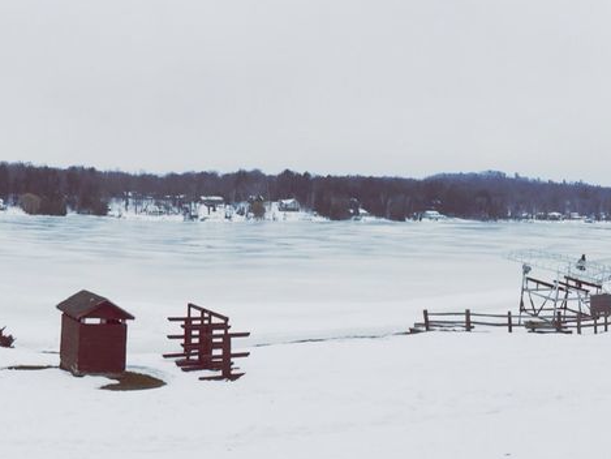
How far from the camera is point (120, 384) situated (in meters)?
21.4

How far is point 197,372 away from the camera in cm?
2410

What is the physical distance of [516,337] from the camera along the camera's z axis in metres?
31.8

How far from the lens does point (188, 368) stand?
79.3ft
